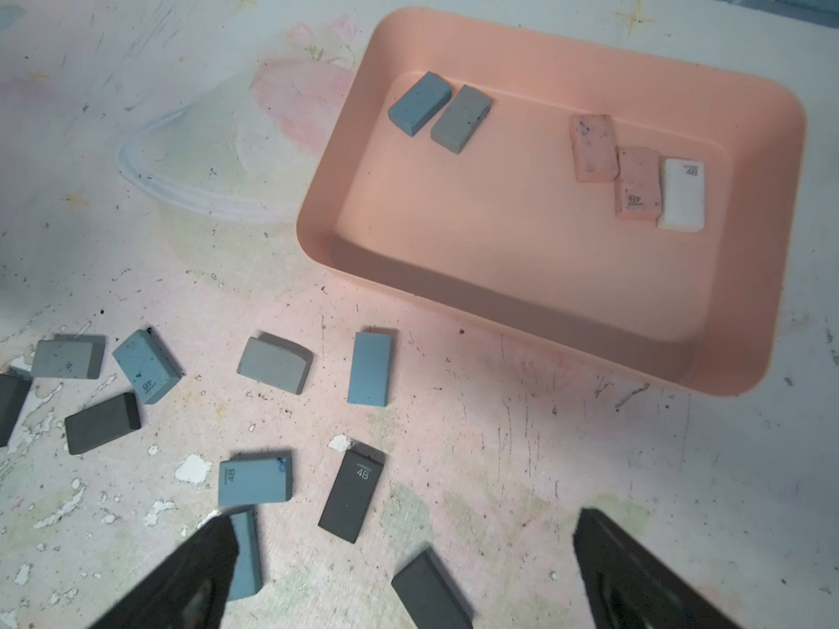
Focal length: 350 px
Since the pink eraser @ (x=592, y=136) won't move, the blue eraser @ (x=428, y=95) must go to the right in the image to meet it.
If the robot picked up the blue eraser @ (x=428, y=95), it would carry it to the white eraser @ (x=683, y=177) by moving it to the right in the frame.
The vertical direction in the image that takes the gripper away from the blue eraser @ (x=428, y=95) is down.
